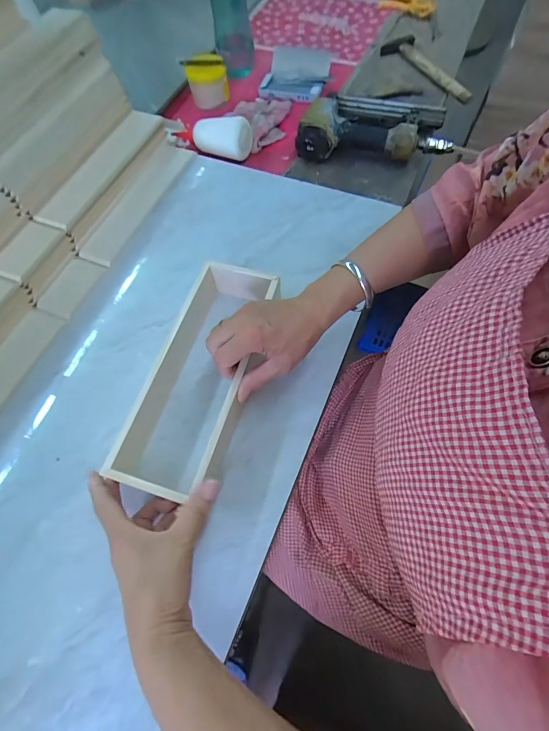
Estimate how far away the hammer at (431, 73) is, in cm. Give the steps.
Edge pixels: (383, 44), (471, 95)
True size parallel to the image plane ≈ 20.5 cm
Size in pixels = √((471 - 383)² + (95 - 44)²) = 102 px
Focal length ≈ 350 px
Depth = focal length · true size / size in pixels = 350 · 20.5 / 102 = 70.3 cm
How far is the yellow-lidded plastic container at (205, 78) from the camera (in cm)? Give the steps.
Edge pixels: (200, 53), (217, 107)
True size parallel to the image plane ≈ 11.2 cm
Size in pixels = √((217 - 200)² + (107 - 53)²) = 57 px
Depth = focal length · true size / size in pixels = 350 · 11.2 / 57 = 68.8 cm
